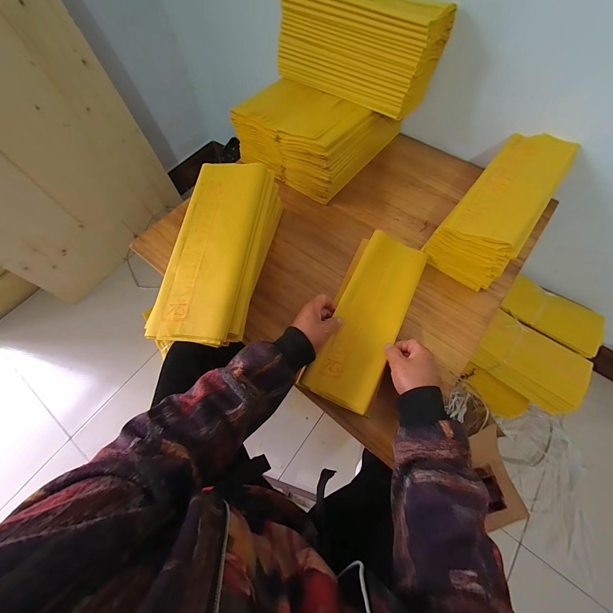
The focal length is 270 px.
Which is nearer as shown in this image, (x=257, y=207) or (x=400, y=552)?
(x=400, y=552)

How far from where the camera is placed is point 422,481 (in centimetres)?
29.5

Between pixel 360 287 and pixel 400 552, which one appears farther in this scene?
pixel 360 287

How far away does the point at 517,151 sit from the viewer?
1.698ft

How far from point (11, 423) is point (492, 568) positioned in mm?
1852

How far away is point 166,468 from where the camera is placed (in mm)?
252

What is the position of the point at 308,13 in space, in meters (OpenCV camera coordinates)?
(0.003, -0.588, 0.537)

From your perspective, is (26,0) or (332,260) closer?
(332,260)

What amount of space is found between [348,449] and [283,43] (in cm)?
104.5

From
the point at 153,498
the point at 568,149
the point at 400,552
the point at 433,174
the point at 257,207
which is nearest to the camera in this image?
the point at 153,498

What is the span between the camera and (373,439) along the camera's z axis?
40.4cm

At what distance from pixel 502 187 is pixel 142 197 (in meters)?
1.18

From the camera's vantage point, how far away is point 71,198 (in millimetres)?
889

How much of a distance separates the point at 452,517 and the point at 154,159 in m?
1.30

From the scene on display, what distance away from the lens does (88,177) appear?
0.92 m

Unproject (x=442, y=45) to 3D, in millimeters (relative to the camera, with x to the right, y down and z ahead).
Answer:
(260, -497, 509)

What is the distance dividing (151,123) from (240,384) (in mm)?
1183

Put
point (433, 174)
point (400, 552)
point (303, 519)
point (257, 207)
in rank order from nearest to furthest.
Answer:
point (400, 552), point (303, 519), point (257, 207), point (433, 174)

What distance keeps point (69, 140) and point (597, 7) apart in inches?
57.27

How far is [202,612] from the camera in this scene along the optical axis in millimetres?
167

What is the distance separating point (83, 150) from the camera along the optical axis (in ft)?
2.85

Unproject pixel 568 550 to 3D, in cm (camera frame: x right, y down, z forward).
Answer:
(67.0, 62.5, 68.3)

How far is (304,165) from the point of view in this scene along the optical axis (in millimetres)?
555
